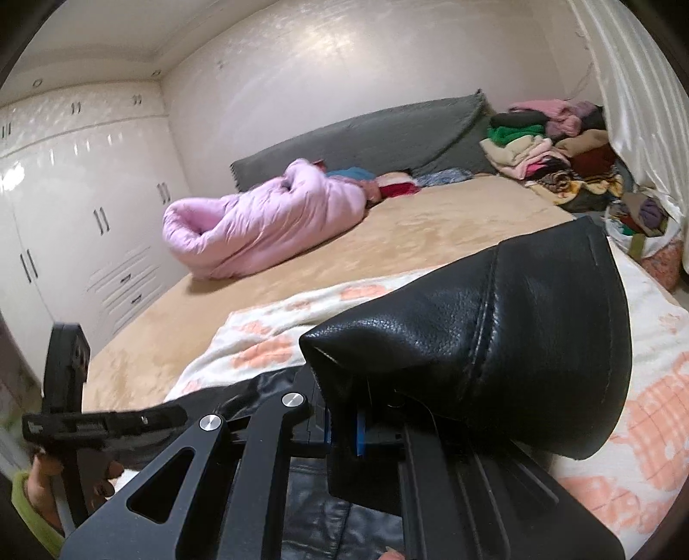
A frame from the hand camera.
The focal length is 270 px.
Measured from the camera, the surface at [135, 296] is 1734mm away.
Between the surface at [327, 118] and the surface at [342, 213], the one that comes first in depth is the surface at [342, 213].
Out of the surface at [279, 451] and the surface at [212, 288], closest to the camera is the surface at [279, 451].
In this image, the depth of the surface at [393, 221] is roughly 1074mm.
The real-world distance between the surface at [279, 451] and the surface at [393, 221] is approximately 1085mm.
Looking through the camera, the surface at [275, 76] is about 1736mm away.
